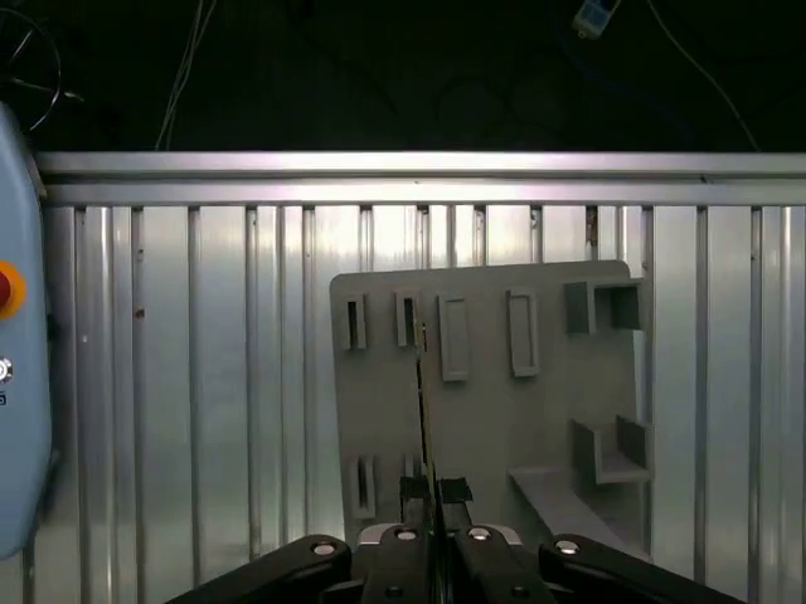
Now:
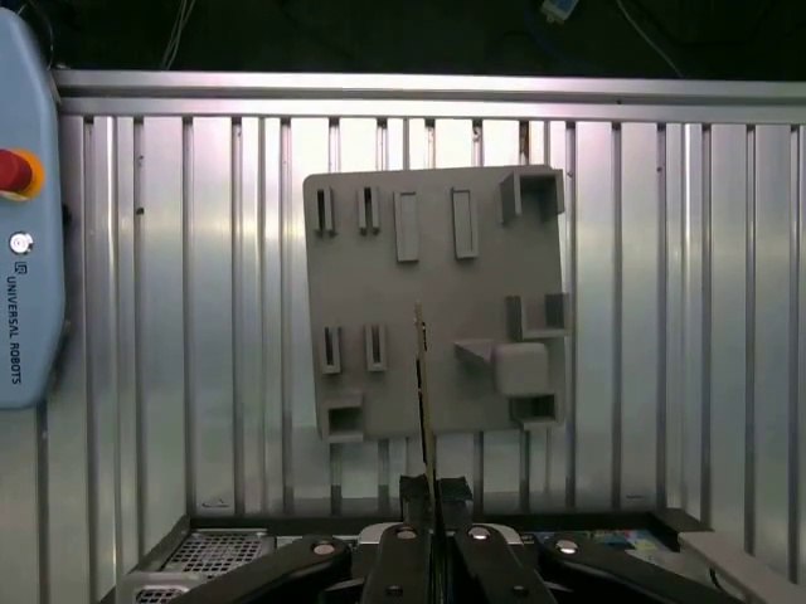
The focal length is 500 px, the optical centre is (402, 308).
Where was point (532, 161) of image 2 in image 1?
[601, 254]
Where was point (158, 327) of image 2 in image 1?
[161, 450]
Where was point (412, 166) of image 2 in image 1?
[459, 262]
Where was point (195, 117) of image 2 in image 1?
[203, 206]
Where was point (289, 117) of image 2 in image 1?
[312, 204]
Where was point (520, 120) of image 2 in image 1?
[588, 204]
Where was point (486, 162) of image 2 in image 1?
[547, 254]
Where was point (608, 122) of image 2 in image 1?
[693, 206]
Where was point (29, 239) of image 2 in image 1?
[7, 363]
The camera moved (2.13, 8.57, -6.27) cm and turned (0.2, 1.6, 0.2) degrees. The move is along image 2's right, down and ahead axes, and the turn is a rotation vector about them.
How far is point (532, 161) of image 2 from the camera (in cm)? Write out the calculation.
Match in image 1: (601, 254)
Lens distortion: small
With the camera's turn undone = (601, 254) rotated by (-0.2, -1.6, -0.2) degrees = (585, 256)
Disparity in y = 256 - 161 = 95 px
Pixels from centre = 256 - 308 = -52 px
Depth = (focal length · move down - pixels from centre · move ahead) / disparity = (500 · 8.57 - (-52) · (-6.27)) / 95 = (4285 - 326.04) / 95 = 3958.96 / 95 = 41.7 cm
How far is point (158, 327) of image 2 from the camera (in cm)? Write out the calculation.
Match in image 1: (161, 450)
Lens distortion: small
With the camera's turn undone = (161, 450) rotated by (-0.2, -1.6, -0.2) degrees = (144, 455)
Disparity in y = 455 - 327 = 128 px
Pixels from centre = 455 - 308 = 147 px
Depth = (focal length · move down - pixels from centre · move ahead) / disparity = (500 · 8.57 - 147 · (-6.27)) / 128 = (4285 - (-921.69)) / 128 = 5206.69 / 128 = 40.7 cm
